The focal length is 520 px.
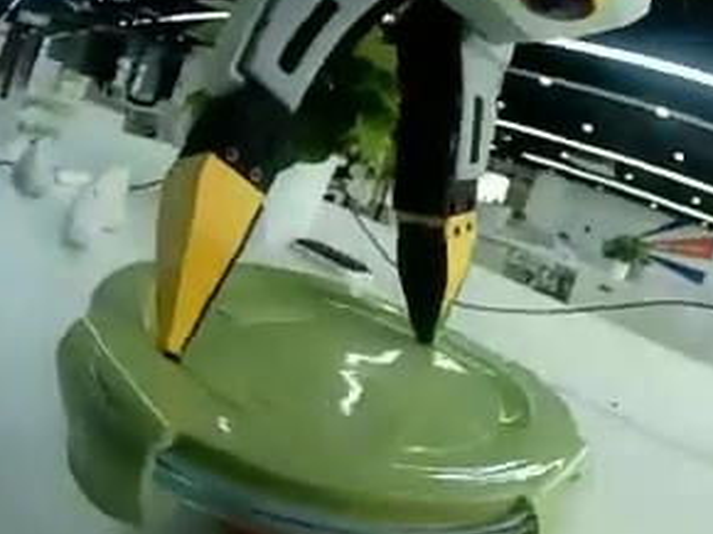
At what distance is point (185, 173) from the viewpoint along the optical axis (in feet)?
0.433

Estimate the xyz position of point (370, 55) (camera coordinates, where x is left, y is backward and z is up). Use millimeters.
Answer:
(-1, -567, 239)

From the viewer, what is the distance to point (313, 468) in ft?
0.339

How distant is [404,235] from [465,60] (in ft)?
0.240

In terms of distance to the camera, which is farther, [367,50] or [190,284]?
[367,50]

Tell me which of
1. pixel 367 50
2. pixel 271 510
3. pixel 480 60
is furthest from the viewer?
pixel 367 50

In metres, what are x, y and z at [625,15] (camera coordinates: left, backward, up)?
(-0.070, -0.123, 0.075)

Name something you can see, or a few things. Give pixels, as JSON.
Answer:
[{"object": "lid", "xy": [328, 409]}]

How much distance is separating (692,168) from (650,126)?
66.3 cm

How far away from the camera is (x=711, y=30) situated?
116.65 inches

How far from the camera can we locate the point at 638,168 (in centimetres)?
500.1

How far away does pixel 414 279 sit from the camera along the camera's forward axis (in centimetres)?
21.2

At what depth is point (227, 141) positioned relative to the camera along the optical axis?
0.129 m

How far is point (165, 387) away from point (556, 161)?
230.62 inches

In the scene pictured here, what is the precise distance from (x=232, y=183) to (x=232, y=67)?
0.029 meters

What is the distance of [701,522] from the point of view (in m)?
0.234

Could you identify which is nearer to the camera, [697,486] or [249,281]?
[249,281]

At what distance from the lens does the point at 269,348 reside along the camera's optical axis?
162 mm
